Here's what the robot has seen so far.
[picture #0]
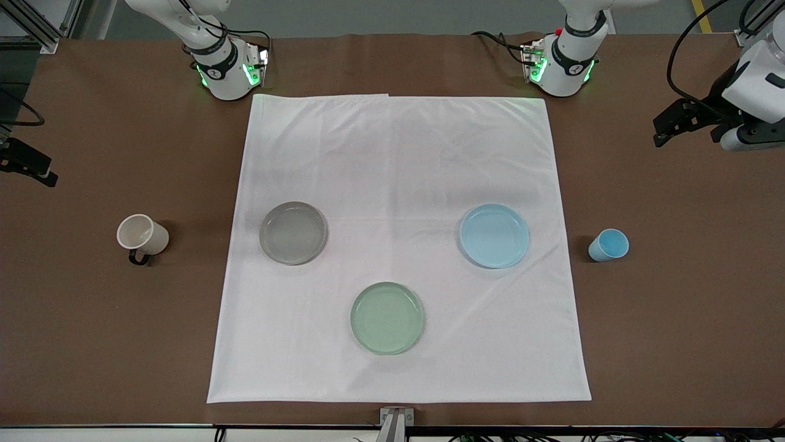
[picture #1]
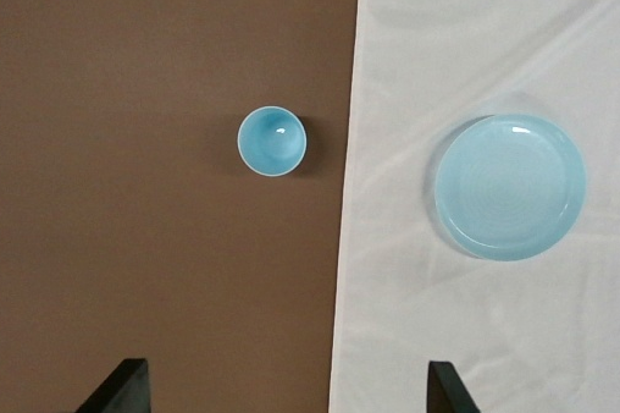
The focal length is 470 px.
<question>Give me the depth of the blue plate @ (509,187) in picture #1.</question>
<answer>Around 0.595m</answer>
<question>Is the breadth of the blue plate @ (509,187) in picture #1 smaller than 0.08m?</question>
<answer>No</answer>
